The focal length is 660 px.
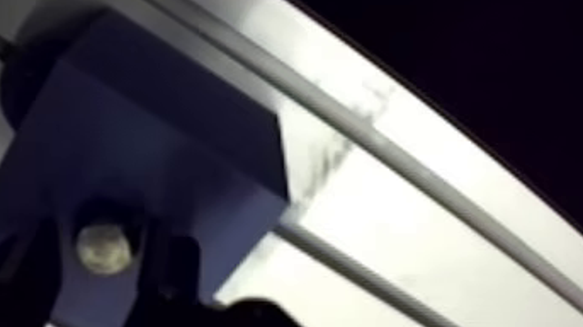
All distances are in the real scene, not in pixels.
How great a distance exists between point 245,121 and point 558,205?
0.149 m

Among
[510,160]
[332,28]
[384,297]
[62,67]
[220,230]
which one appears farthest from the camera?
[384,297]

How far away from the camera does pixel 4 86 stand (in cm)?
22.1

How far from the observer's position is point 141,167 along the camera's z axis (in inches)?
6.75

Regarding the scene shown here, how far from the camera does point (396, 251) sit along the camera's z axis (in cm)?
27.1

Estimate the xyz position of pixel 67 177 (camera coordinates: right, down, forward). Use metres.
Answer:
(-0.061, 0.004, 0.171)

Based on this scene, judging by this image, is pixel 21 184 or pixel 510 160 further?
pixel 510 160

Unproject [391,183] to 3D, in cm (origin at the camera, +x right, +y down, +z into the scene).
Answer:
(4.0, 0.8, 25.8)

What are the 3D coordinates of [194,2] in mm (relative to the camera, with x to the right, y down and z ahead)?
(-34, -57, 224)

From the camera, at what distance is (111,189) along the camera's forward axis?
0.567 feet

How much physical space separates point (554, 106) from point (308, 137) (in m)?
0.104

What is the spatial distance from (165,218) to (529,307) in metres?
0.193

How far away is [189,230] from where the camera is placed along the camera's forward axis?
17.9cm

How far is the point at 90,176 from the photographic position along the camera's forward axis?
0.171m

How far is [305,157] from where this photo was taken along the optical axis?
0.251 meters

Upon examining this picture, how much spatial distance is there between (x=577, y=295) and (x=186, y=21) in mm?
224

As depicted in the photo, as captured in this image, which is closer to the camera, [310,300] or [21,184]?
[21,184]

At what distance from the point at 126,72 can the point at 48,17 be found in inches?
2.57

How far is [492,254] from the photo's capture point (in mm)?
275

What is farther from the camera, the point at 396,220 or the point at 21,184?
the point at 396,220

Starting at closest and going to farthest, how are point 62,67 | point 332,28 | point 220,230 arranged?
1. point 62,67
2. point 220,230
3. point 332,28

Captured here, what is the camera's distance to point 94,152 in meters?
0.169

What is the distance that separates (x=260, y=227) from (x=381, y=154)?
0.090 metres
